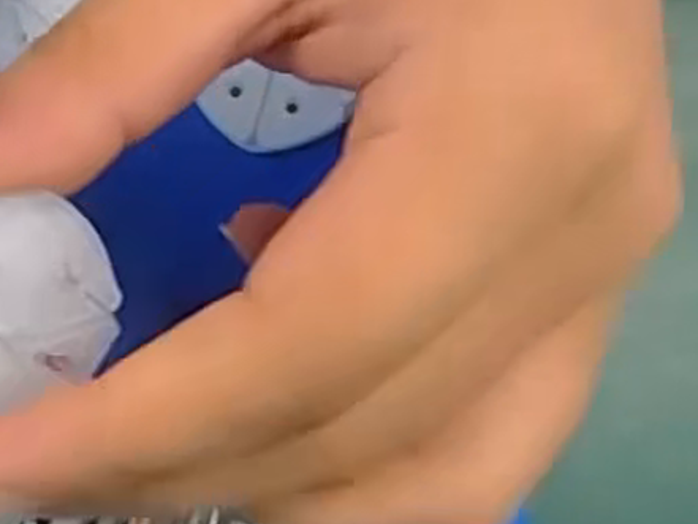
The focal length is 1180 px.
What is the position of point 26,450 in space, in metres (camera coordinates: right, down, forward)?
(-0.040, 0.023, 0.143)

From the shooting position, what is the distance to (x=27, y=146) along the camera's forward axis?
0.146 m

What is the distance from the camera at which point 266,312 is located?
14.0cm

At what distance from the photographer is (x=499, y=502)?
17.2cm

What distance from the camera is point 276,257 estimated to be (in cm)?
14.4

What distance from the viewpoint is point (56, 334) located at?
0.160 m

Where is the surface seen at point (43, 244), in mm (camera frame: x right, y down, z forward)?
(-40, -2, 151)

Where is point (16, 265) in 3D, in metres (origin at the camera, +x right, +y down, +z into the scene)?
(-0.043, 0.000, 0.148)

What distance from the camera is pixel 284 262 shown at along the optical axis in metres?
0.143

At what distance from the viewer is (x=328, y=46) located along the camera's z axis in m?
0.160

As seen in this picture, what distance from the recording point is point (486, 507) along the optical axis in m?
0.173

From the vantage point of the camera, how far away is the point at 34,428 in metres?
0.143
